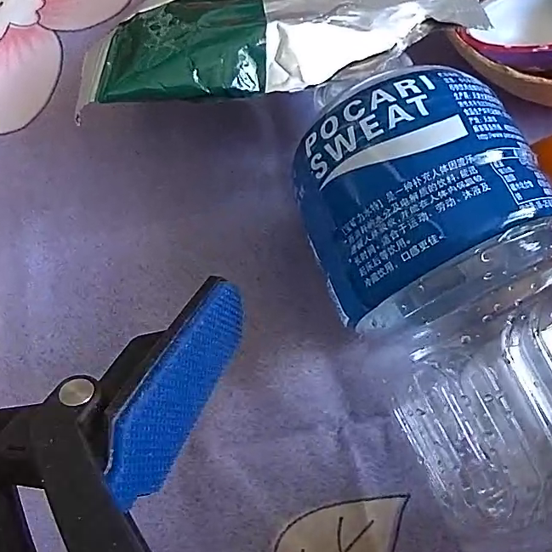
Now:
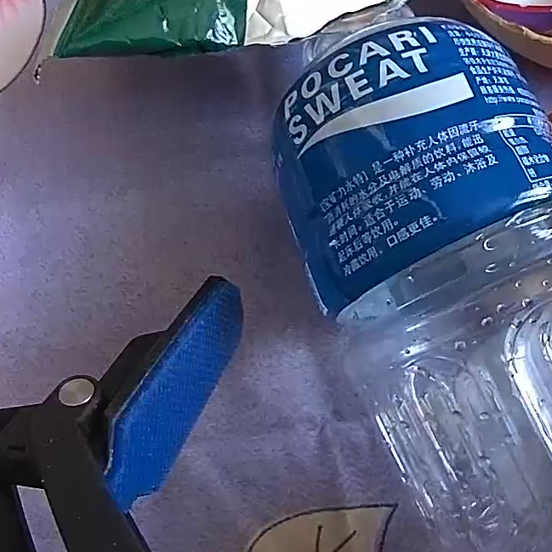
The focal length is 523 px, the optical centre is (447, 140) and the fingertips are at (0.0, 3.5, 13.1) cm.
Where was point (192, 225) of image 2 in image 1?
[217, 251]
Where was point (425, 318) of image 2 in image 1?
[430, 324]
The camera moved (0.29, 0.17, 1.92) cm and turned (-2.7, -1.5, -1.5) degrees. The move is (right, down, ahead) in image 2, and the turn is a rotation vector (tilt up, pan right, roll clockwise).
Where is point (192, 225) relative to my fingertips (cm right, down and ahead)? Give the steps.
Same point in image 1: (217, 251)
Lens distortion: large, but it has little effect on this depth
Corrected for the turn = (217, 251) rotated by (2.7, 1.5, 1.5) degrees = (233, 219)
Parallax in x = 233 - 192 = 41 px
Pixels from centre = 233 - 447 = -214 px
Depth = (focal length * move right - pixels from centre * move ahead) / parallax = (523 * 0.29 - (-214) * 1.92) / 41 = (151.67 - (-410.88)) / 41 = 562.55 / 41 = 13.7 cm
Right of the camera ≈ -7.4 cm
Down from the camera ≈ 2.5 cm
From the fingertips = (right, down, depth) - fingertips = (-7.4, 2.5, 13.7) - (0.0, 3.5, 13.1) = (-7.4, -1.0, 0.6) cm
Between the fingers? no
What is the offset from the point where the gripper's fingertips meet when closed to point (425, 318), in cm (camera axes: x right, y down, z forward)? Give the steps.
Same point in image 1: (430, 324)
Lens distortion: small
Corrected for the turn = (430, 324) rotated by (2.7, 1.5, 1.5) degrees = (439, 296)
Parallax in y = 296 - 318 = -22 px
Pixels from centre = 296 - 140 = 156 px
Depth = (focal length * move down - pixels from centre * move ahead) / parallax = (523 * 0.17 - 156 * 1.92) / (-22) = (88.91 - 299.52) / (-22) = -210.61 / (-22) = 9.6 cm
Right of the camera = (x - centre x) * depth / focal length = (425 - 447) * 9.6 / 523 = -0.4 cm
Down from the camera = (y - centre y) * depth / focal length = (318 - 140) * 9.6 / 523 = 3.3 cm
From the fingertips = (right, down, depth) - fingertips = (-0.4, 3.3, 9.6) - (0.0, 3.5, 13.1) = (-0.4, -0.2, -3.5) cm
Between the fingers? maybe
